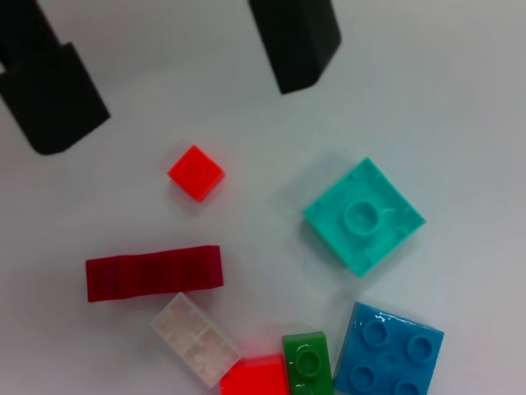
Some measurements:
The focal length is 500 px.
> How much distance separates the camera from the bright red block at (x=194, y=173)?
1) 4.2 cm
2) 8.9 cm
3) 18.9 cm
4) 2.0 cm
3
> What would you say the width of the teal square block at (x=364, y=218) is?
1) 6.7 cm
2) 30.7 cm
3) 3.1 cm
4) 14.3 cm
3
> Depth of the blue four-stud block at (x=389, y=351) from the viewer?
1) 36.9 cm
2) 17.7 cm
2
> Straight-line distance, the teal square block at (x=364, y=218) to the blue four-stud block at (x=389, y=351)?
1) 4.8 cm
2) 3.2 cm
1
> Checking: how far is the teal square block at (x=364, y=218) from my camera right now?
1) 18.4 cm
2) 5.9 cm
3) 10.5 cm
1
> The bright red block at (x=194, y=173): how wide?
1.7 cm
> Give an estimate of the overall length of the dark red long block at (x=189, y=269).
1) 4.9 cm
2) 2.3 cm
1
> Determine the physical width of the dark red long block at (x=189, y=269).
1.4 cm
